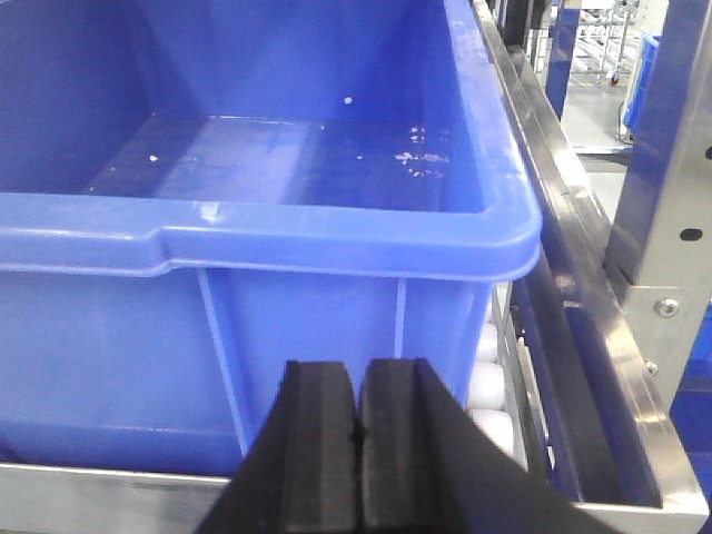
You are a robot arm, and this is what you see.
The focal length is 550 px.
Distance of pixel (270, 145) from the lens? No need to be exact. Write numbers in words.
Answer:
Twenty-three inches.
Less than 2 inches between the lens and pixel (361, 510)?
Answer:
No.
Straight-line distance, pixel (361, 510) to pixel (270, 145)? No need to be exact. Write numbers in words.
Answer:
Twenty-one inches.
If you stretched a string from pixel (686, 92) straight to pixel (428, 186), how long would it be? No need to be exact. Write numbers in words.
Answer:
Ten inches.
Tell me the distance between pixel (191, 408) and pixel (552, 506). No need to be exact. Write numbers in words.
Answer:
Seven inches.
Camera-to-pixel (686, 92) range? No need to be exact. Write numbers in words.
Answer:
Eleven inches.
Pixel (428, 186) or pixel (357, 99): which one is farther away from the camera?
Answer:
Pixel (357, 99).
Compared with pixel (191, 408), is pixel (552, 506) closer to the camera?
Answer:
Yes.
